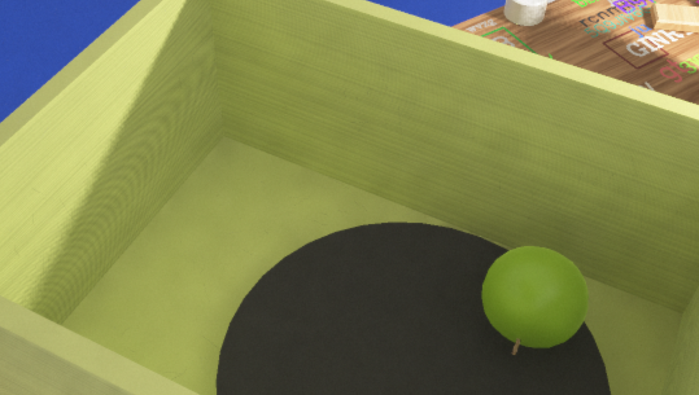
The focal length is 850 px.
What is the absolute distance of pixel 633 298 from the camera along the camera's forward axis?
60.5cm

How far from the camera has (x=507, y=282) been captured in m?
0.527

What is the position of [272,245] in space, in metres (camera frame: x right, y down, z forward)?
(-0.056, 0.035, 0.625)

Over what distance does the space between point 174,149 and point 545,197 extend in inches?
10.65

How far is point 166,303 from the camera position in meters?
0.588

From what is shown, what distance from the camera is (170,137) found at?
2.026 ft

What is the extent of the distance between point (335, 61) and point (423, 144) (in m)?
0.085

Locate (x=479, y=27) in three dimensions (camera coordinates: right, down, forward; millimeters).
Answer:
(124, -163, 811)

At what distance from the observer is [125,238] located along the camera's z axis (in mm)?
611

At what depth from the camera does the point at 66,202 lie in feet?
1.730

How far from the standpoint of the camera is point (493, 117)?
1.810 feet

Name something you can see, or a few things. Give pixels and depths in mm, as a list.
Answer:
- plate (411, 365): 558 mm
- cylinder (525, 3): 796 mm

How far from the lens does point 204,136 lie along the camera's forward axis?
66.6 centimetres
